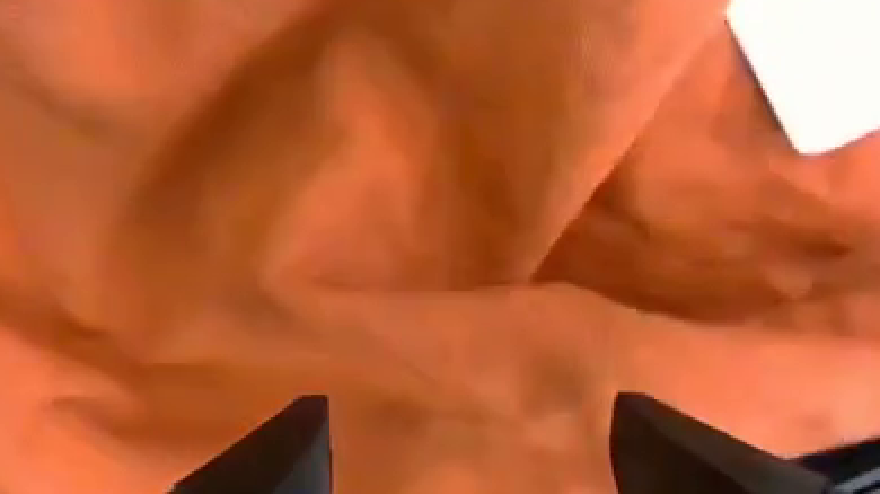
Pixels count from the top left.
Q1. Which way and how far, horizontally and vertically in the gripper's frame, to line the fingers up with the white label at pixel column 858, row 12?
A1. right 7.8 centimetres; up 5.9 centimetres

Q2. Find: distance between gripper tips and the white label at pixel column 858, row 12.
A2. 11.5 centimetres

